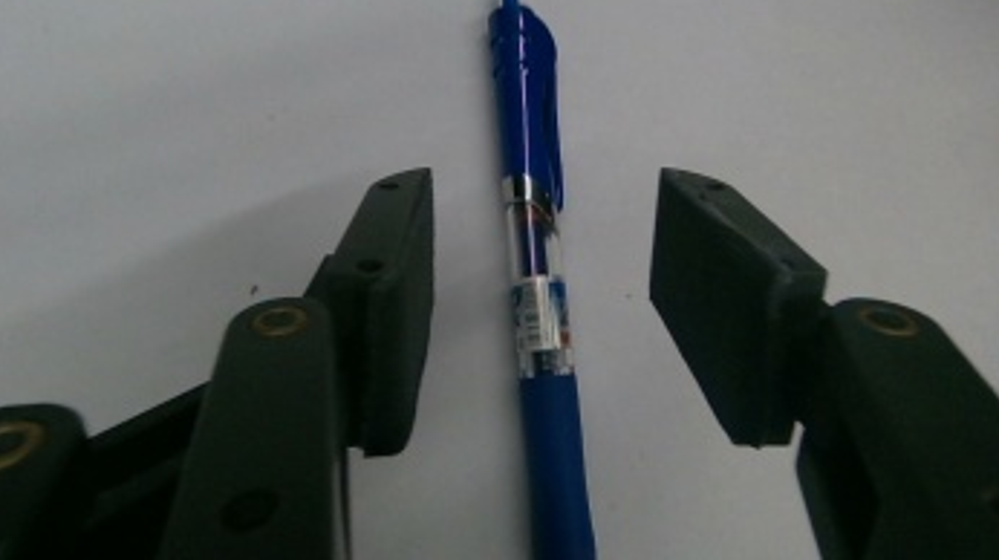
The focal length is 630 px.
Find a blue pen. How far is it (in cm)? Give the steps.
Location: (521, 38)
Opposite edges: (511, 272), (560, 268)
Apparent size = sqrt((560 - 511)^2 + (272 - 268)^2) = 49 px
Actual size ≈ 1.1 cm
Depth = focal length * actual size / apparent size = 630 * 1.1 / 49 = 14.1 cm
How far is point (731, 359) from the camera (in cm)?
8.6
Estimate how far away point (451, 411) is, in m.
0.131
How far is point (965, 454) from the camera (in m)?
0.055
